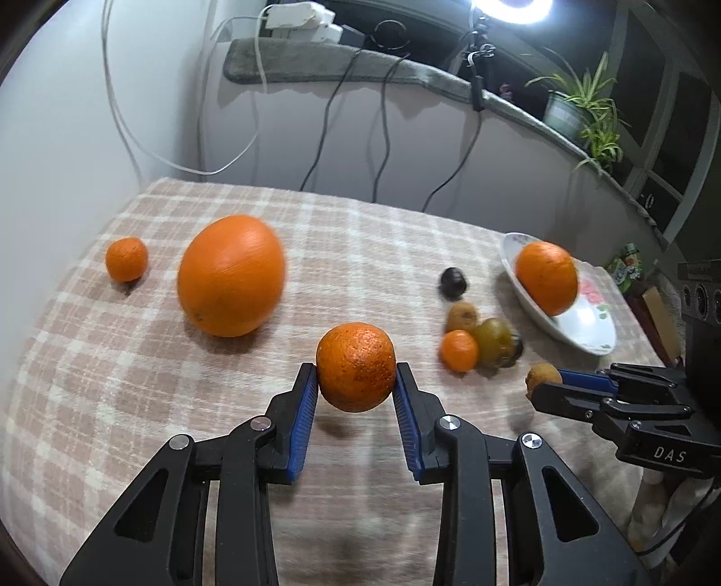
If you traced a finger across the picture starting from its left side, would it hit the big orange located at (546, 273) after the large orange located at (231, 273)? yes
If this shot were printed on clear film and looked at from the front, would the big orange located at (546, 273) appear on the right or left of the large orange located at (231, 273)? right
